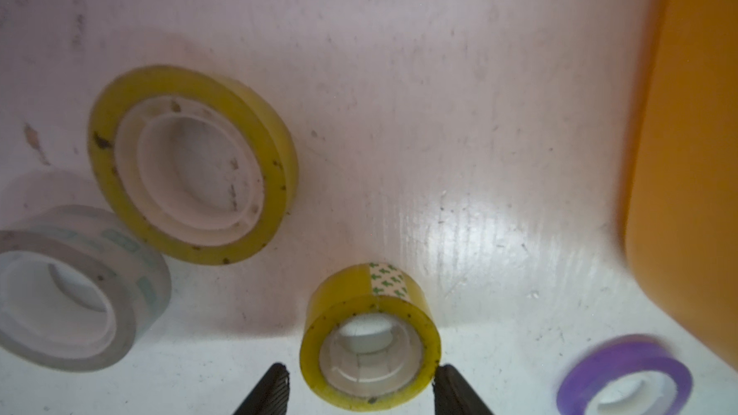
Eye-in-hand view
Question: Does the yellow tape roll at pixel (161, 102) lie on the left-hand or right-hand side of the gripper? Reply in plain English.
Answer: Confirmed: left.

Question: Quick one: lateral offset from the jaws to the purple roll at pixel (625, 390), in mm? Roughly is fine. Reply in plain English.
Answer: About 125 mm to the right.

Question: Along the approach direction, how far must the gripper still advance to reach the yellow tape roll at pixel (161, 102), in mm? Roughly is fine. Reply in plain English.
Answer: About 7 mm.

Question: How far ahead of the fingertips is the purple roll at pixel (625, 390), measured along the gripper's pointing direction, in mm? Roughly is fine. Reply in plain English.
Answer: Something like 21 mm.

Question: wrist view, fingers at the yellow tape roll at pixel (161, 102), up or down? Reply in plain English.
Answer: Up in the wrist-cam view.

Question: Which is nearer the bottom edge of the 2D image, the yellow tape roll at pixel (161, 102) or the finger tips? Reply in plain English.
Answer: The finger tips are nearer the bottom of the 2D image than the yellow tape roll at pixel (161, 102).

